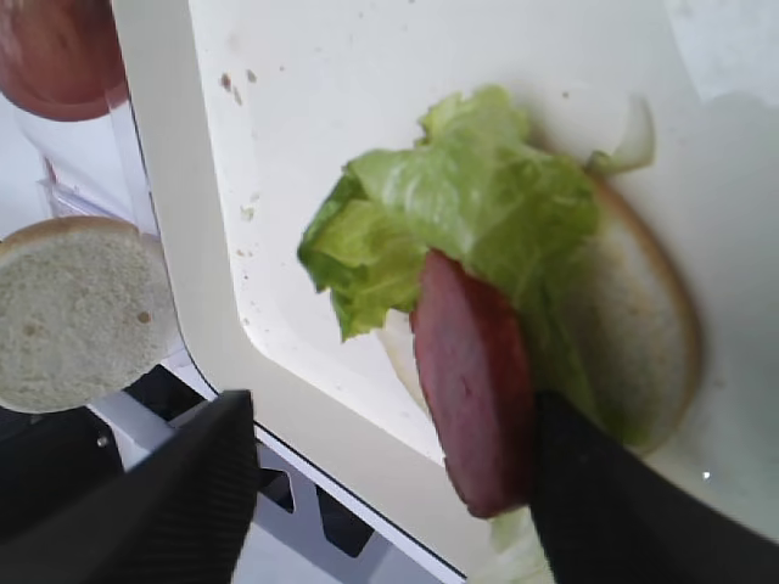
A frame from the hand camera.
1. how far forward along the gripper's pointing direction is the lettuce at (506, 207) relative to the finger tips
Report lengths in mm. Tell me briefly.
9 mm more.
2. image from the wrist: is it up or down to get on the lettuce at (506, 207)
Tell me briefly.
Up, as the camera sees it.
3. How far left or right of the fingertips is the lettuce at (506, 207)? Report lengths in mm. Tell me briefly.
About 22 mm right.
